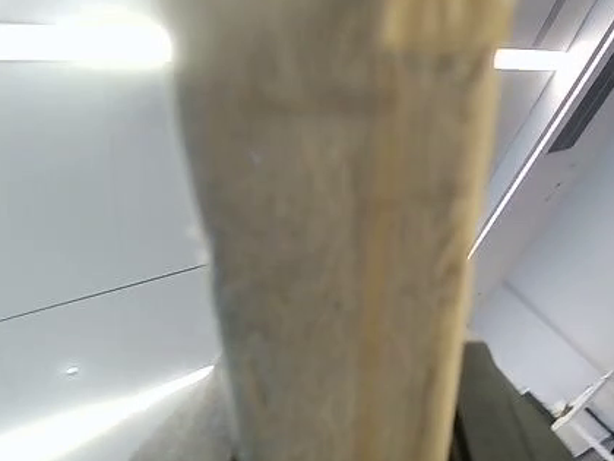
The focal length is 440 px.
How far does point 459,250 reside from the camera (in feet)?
0.198

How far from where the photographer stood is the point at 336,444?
6.0cm

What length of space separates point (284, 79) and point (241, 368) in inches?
1.52

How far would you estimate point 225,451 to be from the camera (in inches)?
2.52

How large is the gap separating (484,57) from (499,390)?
0.164ft

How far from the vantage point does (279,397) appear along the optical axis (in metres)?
0.061

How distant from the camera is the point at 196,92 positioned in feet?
0.198

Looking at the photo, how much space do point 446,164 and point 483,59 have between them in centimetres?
1.4

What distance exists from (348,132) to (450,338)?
0.032 meters

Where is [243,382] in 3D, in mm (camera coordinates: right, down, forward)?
(-9, 22, 62)

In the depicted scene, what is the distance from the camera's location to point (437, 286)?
0.061 meters

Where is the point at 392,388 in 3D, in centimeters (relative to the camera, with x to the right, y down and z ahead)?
(1.2, 2.2, 5.9)

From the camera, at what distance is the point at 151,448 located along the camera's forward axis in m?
0.066

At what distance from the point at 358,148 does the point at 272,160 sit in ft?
0.038

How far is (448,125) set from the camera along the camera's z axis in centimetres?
5.9

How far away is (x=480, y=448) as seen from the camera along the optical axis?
0.059 m

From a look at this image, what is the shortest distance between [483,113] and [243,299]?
0.136ft

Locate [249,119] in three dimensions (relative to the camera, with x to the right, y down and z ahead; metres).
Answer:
(-0.007, -0.014, 0.061)
